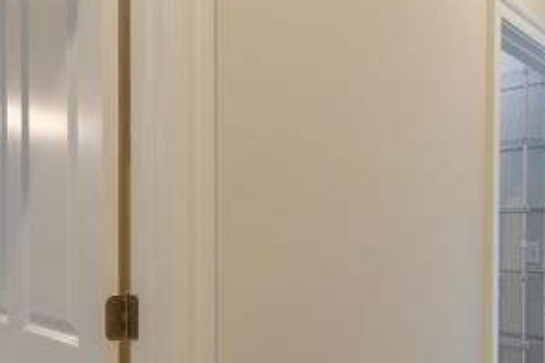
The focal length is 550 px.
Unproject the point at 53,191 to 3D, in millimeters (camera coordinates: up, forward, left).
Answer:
(-28, 1229, 494)

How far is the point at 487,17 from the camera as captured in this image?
194 centimetres

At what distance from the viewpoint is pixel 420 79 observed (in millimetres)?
1607

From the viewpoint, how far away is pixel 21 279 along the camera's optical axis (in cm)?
133

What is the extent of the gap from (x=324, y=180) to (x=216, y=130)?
33cm

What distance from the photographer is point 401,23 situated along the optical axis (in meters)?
1.55

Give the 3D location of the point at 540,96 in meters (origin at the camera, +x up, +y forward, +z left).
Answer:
(0.44, 3.09, -1.44)

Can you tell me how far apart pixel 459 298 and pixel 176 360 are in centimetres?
109

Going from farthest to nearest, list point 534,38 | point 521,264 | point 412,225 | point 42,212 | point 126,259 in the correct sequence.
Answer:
point 521,264, point 534,38, point 412,225, point 42,212, point 126,259

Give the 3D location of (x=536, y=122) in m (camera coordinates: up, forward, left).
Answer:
(0.30, 3.07, -1.43)

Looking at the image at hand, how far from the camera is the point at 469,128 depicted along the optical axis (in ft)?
5.95

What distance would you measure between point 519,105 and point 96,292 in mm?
2798

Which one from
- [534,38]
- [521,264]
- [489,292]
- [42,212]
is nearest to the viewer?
[42,212]

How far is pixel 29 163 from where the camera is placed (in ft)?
4.42

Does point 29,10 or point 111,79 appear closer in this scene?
point 111,79

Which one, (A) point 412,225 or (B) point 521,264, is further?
(B) point 521,264

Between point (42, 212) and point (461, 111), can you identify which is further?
point (461, 111)

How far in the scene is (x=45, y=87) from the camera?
1297mm

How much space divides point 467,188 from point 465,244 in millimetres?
180

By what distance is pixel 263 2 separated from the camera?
3.83 ft

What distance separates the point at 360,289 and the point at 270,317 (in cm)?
32

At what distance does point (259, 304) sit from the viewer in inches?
43.2

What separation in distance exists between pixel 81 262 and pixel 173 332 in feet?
0.92
